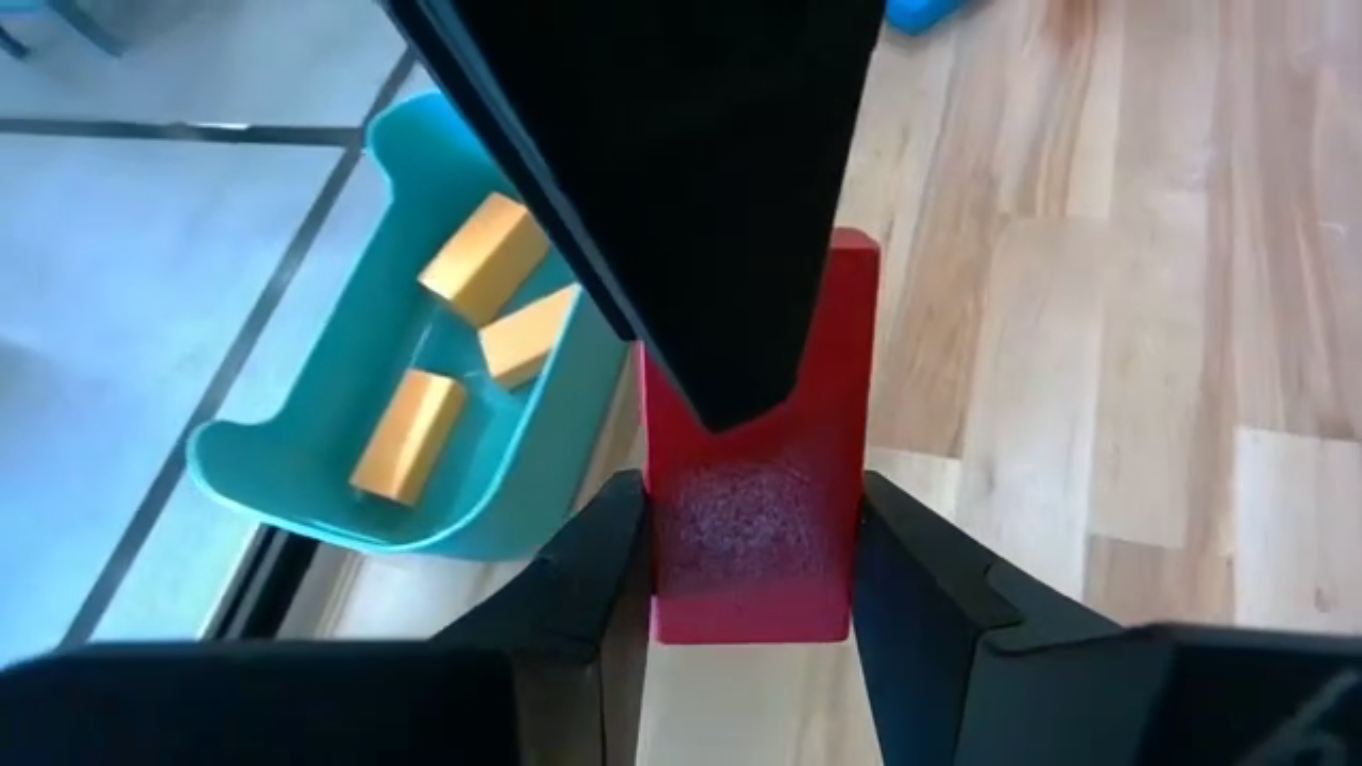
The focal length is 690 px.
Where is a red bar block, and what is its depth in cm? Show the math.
Pixel: (750, 494)
Edge pixels: (645, 427), (863, 444)
Apparent size = sqrt((863 - 645)^2 + (444 - 427)^2) = 219 px
True size ≈ 2.8 cm
Distance = focal length * true size / apparent size = 690 * 2.8 / 219 = 8.8 cm
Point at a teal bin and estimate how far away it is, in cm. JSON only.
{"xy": [322, 456], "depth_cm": 31.2}
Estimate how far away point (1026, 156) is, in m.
0.323
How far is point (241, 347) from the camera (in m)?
1.734
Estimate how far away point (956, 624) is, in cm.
6.7
